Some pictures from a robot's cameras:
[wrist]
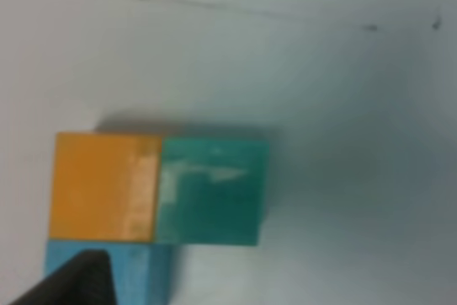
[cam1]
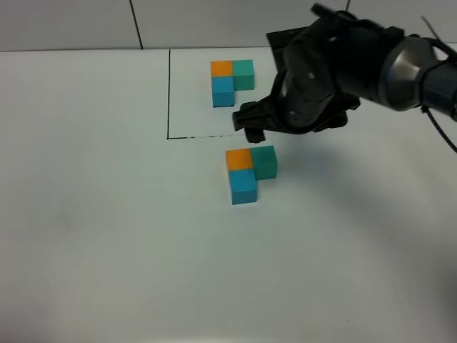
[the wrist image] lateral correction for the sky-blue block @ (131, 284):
left
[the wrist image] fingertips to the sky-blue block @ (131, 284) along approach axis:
61 millimetres
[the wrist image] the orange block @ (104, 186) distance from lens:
194 millimetres
